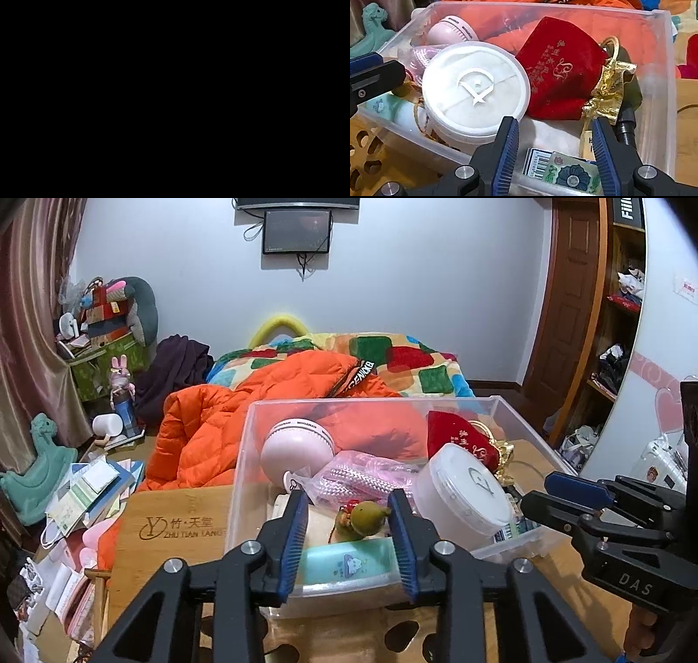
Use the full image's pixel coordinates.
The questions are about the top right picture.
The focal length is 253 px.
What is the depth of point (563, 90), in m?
0.169
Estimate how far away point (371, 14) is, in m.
1.451
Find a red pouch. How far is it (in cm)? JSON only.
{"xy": [561, 73], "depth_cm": 16.9}
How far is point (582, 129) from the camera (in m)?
0.168
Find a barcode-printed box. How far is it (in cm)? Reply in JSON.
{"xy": [539, 163], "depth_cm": 14.1}
